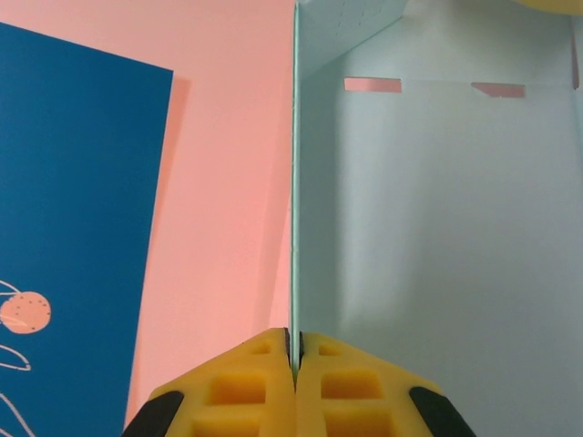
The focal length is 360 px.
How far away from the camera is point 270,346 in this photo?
8.2 centimetres

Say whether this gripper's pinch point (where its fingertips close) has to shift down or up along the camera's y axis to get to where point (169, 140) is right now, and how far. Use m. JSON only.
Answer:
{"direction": "up", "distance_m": 0.106}

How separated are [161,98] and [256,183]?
11.7 centimetres

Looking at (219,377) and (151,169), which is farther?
(151,169)

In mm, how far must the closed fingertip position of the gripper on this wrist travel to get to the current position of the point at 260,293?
285

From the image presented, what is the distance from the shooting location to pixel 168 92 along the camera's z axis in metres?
0.33

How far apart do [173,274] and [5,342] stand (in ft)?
0.47

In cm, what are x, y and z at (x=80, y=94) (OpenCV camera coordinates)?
(-17.8, -10.4, 29.9)

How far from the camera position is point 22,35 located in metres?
0.28

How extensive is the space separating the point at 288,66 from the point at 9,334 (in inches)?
13.66

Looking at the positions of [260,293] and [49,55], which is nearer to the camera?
[49,55]

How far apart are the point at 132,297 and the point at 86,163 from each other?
12.5 cm

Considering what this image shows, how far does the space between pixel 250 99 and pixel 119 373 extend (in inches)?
11.33

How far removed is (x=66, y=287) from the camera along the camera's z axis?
0.31m

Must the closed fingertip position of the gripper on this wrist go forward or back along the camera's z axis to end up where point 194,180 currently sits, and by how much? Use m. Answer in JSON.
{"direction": "forward", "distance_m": 0.246}

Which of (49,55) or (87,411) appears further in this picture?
(87,411)

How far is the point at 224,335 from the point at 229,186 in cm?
15.1

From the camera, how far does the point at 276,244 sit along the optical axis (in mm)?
373

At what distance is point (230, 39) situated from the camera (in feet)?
1.11

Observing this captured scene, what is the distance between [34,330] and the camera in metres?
0.30

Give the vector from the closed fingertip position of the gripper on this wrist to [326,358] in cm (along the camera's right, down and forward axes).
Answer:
(0.6, -0.5, -1.7)

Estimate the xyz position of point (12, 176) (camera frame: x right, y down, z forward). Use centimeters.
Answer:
(-22.6, -3.4, 28.6)

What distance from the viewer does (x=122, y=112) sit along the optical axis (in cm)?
31.2

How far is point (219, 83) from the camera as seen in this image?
0.34 meters

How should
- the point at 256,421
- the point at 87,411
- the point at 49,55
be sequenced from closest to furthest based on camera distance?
the point at 256,421, the point at 49,55, the point at 87,411

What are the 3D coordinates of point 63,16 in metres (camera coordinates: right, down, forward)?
(-0.187, -0.164, 0.289)

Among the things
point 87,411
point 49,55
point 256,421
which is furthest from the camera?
point 87,411
